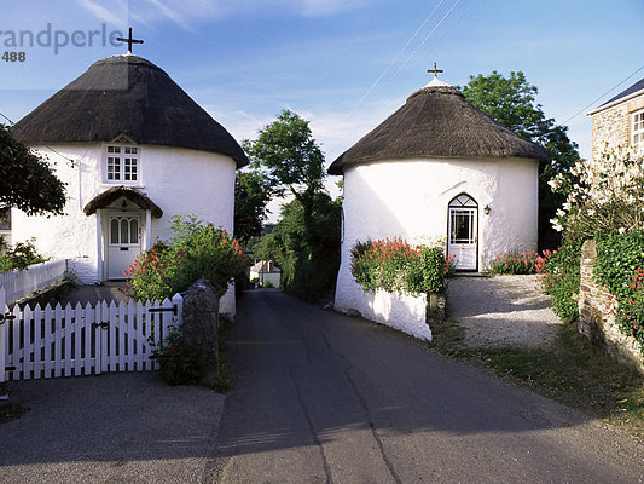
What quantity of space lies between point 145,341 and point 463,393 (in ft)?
15.9

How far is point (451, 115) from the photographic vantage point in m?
16.6

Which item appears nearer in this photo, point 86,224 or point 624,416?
point 624,416

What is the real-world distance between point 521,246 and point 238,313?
10.8 metres

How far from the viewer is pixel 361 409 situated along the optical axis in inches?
237

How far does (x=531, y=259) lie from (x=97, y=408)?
45.7 ft

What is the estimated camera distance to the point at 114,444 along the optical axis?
452 centimetres

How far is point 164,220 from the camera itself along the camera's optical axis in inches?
587

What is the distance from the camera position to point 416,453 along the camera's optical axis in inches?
185

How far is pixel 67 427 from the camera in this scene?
486 cm

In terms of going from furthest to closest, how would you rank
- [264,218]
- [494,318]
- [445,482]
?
[264,218] → [494,318] → [445,482]

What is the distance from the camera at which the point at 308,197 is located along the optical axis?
26.2 m

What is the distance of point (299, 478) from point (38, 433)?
2.81 meters

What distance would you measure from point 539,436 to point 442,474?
1.68 metres

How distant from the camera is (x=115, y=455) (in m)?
4.30

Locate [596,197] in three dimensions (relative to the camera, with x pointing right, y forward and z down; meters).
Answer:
(5.69, 9.70, -0.92)

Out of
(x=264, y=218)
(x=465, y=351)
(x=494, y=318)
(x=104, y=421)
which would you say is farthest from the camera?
(x=264, y=218)

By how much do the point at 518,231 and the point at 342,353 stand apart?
925cm

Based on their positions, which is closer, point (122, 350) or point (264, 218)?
point (122, 350)

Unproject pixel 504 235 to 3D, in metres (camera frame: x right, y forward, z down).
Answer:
(6.13, 15.62, -0.22)

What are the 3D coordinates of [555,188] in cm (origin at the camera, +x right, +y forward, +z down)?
(540, 1079, -125)

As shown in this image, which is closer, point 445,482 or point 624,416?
point 445,482

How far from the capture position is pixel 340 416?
5.73 m
